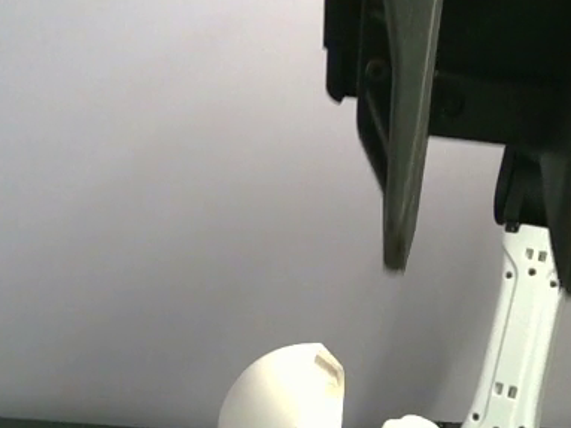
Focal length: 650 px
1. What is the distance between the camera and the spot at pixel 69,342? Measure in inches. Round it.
approximately 33 in
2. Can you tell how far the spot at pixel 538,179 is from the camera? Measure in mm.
approximately 491 mm
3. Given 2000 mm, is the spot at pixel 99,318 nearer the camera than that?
yes
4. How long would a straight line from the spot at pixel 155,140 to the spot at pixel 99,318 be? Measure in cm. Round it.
approximately 23 cm
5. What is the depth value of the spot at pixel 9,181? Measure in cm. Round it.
approximately 81 cm
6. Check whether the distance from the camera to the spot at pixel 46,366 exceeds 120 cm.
no
